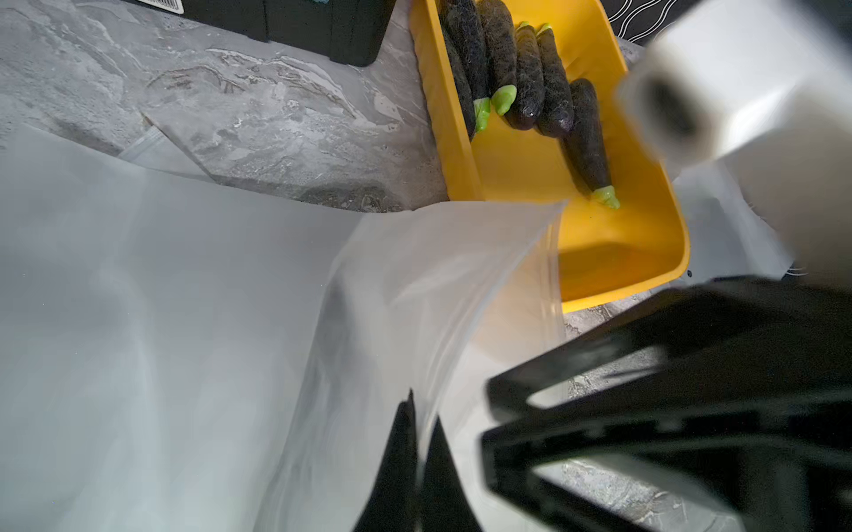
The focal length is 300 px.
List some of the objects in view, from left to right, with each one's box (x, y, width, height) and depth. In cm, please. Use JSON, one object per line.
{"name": "yellow plastic bin", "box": [410, 0, 279, 312], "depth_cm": 35.9}
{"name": "dark purple eggplant", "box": [441, 0, 49, 132], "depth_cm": 31.3}
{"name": "dark purple eggplant", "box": [442, 25, 34, 115], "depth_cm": 28.4}
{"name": "dark purple eggplant", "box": [477, 0, 40, 116], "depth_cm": 33.4}
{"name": "dark purple eggplant", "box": [505, 22, 39, 108], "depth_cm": 32.0}
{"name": "dark purple eggplant", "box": [537, 24, 38, 114], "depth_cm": 33.7}
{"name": "dark purple eggplant", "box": [563, 78, 57, 131], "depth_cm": 35.1}

